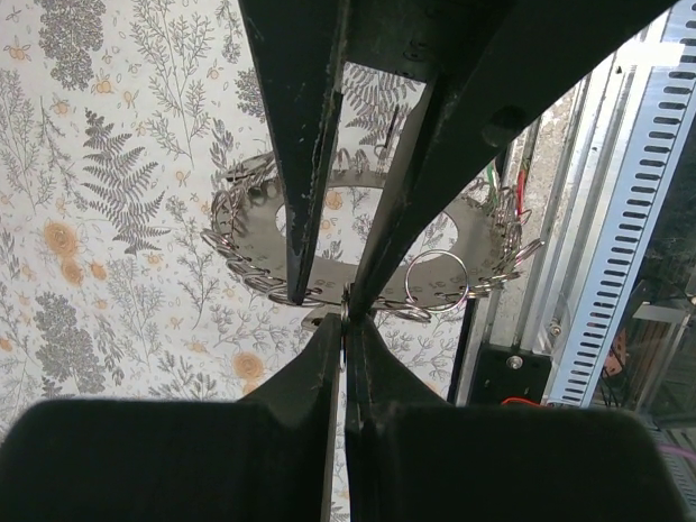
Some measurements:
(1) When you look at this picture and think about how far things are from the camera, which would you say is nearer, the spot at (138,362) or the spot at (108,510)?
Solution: spot at (108,510)
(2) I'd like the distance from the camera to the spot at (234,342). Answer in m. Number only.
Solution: 0.510
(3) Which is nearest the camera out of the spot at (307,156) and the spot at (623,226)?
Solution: spot at (307,156)
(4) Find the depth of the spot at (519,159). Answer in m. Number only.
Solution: 0.370
